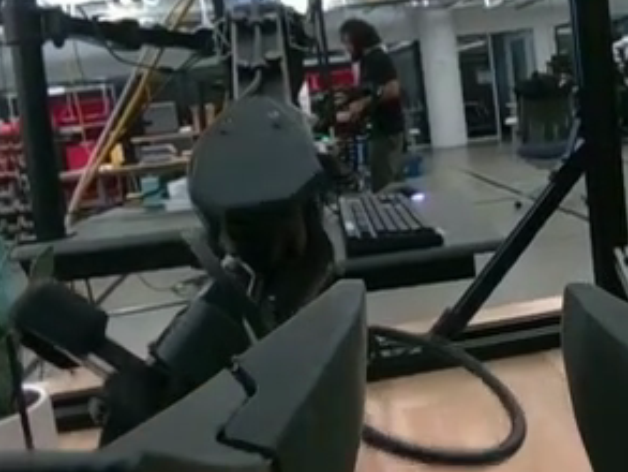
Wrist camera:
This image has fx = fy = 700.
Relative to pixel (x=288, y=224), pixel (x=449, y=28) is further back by 4.44 m.
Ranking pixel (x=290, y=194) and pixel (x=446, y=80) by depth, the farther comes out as pixel (x=446, y=80).
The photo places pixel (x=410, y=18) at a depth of 4.80 m.
